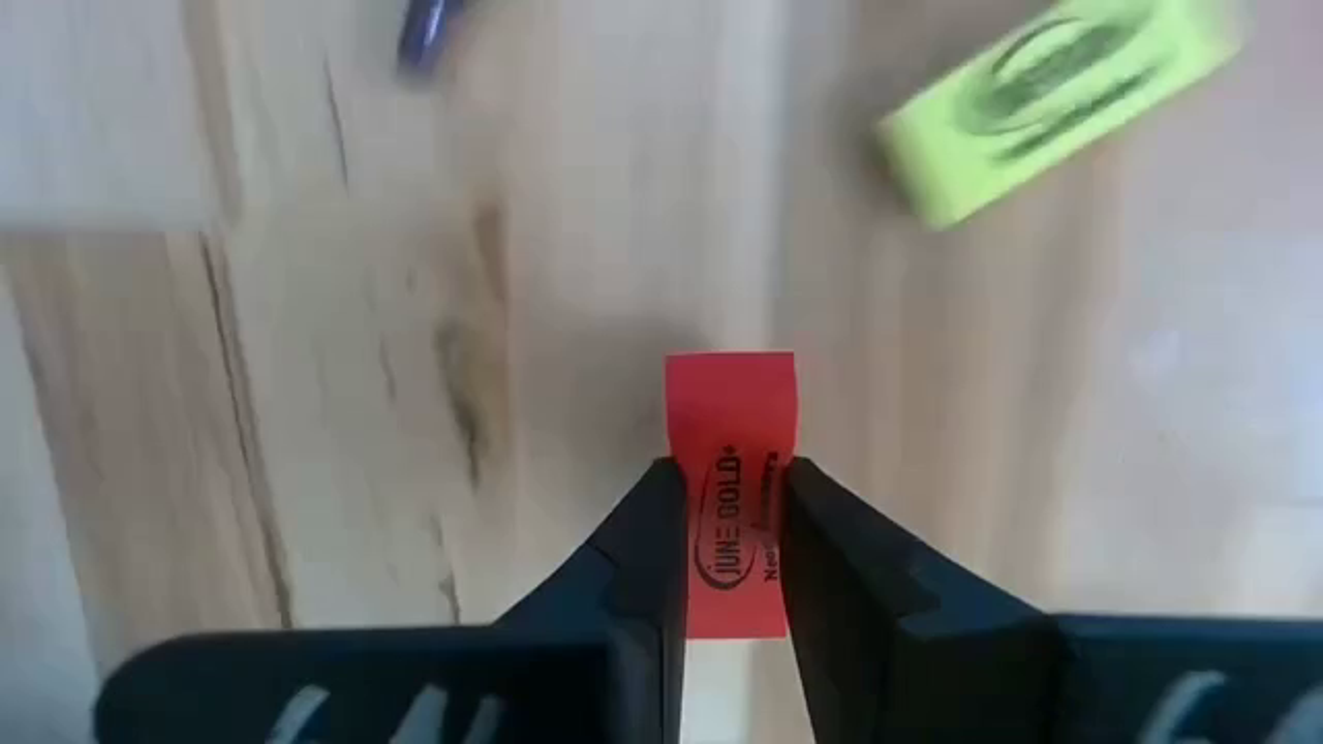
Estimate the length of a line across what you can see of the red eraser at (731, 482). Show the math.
Real size ~ 4.6 cm
Edges: (731, 352), (731, 639)
Size in the image = 639 - 352 = 287 px
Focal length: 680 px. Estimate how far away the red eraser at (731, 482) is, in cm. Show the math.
Depth = focal length * real size / size in the image = 680 * 4.6 / 287 = 10.9 cm
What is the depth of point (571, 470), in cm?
12.2
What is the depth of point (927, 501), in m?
0.12
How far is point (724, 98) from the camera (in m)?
0.11
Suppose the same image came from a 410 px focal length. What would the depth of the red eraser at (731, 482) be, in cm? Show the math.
Depth = focal length * real size / size in the image = 410 * 4.6 / 287 = 6.6 cm
